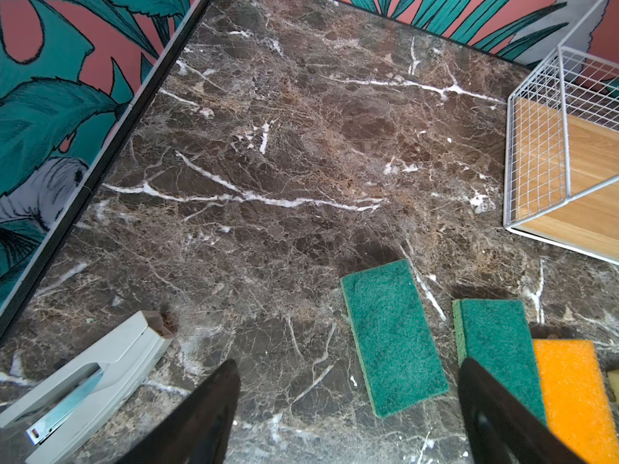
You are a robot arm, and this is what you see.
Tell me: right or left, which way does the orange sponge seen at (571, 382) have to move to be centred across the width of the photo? Left
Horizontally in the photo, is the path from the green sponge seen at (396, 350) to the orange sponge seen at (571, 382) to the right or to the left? Right
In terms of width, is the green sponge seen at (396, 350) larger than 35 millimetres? Yes
